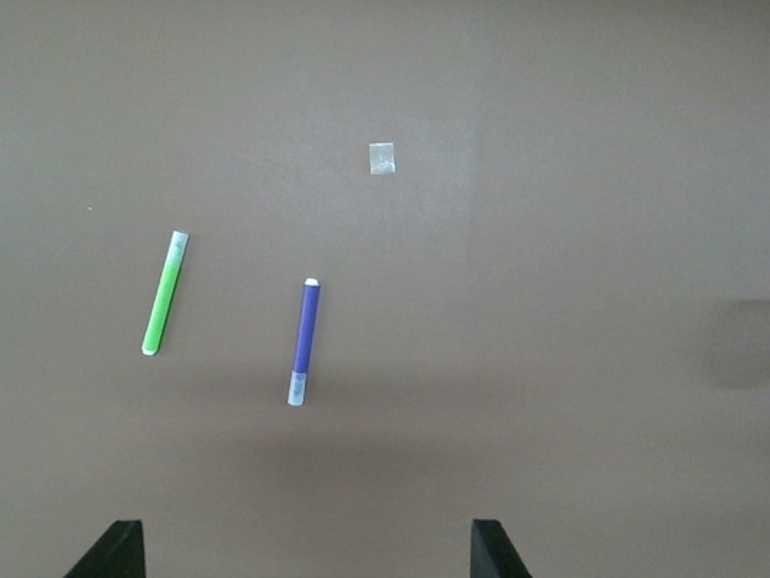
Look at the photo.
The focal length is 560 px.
[request] If you're looking at the green pen at (166, 294) in the image and want to look at the purple pen at (302, 341) next, which way do you shift your gaze, left or right?
(A) right
(B) left
[reply] A
[request] Which way would you flick the purple pen at (302, 341), left or right from the camera's view, to widen its gap to the green pen at (166, 294)?
(A) left
(B) right
[reply] B
